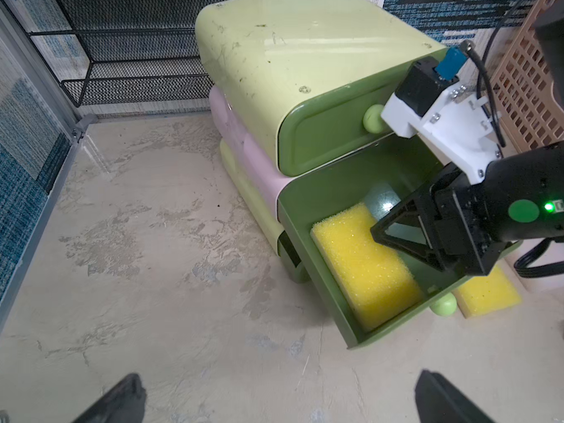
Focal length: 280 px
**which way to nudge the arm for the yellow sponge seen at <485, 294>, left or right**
Right.

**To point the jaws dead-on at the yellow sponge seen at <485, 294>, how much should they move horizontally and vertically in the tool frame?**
The gripper should go 0.246 meters right and 0.134 meters down.

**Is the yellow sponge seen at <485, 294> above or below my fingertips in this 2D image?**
In the 2D image, the yellow sponge seen at <485, 294> is above the fingertips.

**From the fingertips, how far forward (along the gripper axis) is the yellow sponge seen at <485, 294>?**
0.210 meters ahead.

